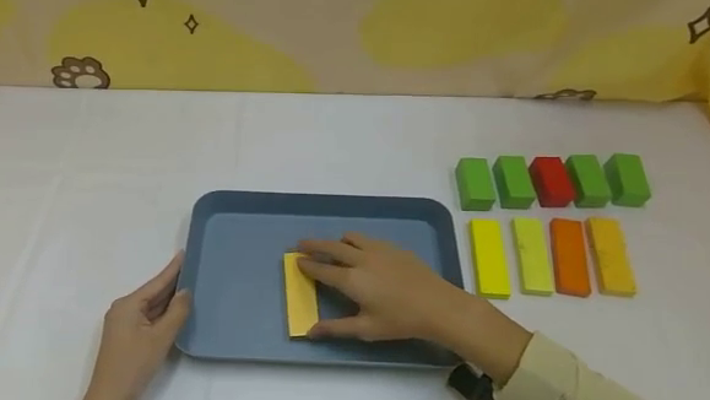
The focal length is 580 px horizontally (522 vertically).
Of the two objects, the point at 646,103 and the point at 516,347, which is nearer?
the point at 516,347

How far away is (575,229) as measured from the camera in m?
0.676

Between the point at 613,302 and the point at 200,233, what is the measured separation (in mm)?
422

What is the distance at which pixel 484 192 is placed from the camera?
2.167 ft

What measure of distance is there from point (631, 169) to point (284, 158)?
0.396 meters

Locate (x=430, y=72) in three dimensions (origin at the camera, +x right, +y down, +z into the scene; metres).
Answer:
(0.095, -0.178, 0.728)

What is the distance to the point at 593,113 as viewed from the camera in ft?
2.592

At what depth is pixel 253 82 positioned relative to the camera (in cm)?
73.9

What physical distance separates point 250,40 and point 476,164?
0.312 meters

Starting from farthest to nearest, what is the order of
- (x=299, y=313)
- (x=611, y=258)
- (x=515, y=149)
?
1. (x=515, y=149)
2. (x=611, y=258)
3. (x=299, y=313)

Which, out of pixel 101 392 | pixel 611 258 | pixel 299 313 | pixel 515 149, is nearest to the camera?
pixel 101 392

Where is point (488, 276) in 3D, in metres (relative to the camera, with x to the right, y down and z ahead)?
(0.133, 0.084, 0.630)

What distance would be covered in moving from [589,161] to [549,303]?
202 mm

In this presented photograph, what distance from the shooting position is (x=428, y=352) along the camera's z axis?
1.903 feet

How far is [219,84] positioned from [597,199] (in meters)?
0.474

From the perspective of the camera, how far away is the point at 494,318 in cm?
50.5

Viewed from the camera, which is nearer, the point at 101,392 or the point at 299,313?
the point at 101,392

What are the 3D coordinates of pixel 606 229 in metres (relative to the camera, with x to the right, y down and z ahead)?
(0.268, 0.032, 0.677)

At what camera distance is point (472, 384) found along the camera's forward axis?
0.531m

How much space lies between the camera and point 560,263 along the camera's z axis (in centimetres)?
65.7

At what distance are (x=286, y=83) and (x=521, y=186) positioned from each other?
31.8 centimetres

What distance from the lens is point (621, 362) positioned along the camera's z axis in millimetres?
583

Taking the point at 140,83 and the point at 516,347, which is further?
the point at 140,83
